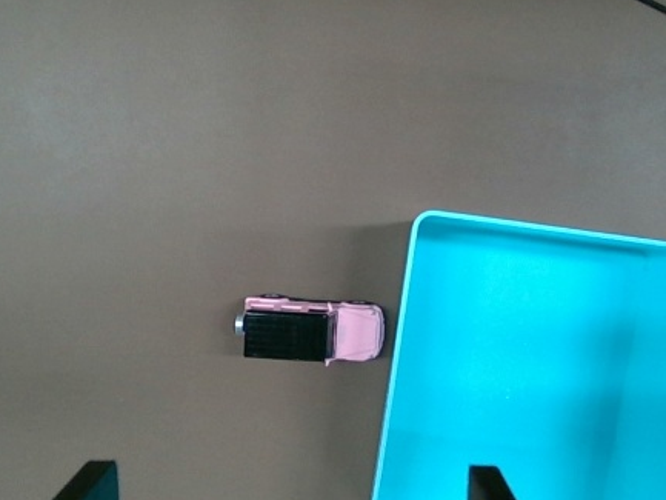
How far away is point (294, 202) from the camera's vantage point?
55.0 centimetres

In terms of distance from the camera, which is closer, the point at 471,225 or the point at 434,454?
the point at 471,225

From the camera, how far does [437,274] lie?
1.805 ft

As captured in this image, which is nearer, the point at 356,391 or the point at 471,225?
the point at 471,225

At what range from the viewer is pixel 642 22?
0.529m

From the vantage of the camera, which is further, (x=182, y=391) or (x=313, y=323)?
(x=182, y=391)

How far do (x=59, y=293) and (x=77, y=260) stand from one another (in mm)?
36

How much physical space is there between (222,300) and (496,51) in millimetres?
338

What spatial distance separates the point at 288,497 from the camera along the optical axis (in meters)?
0.571

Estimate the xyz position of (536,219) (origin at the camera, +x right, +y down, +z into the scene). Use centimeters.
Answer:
(18.6, -2.8, 54.4)

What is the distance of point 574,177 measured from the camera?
1.773 ft

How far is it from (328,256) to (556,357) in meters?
0.233

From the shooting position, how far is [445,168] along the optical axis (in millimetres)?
544

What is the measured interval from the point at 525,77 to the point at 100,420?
511 millimetres

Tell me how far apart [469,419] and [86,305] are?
14.89 inches

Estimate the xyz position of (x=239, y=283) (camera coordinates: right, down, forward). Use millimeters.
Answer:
(-88, 32, 557)

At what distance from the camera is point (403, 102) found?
1.772 feet

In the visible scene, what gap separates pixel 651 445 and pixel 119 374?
482 mm

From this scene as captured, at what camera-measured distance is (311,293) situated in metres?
0.557

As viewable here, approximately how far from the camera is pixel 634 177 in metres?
0.539

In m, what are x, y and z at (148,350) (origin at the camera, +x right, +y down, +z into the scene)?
(-0.175, 0.095, 0.564)
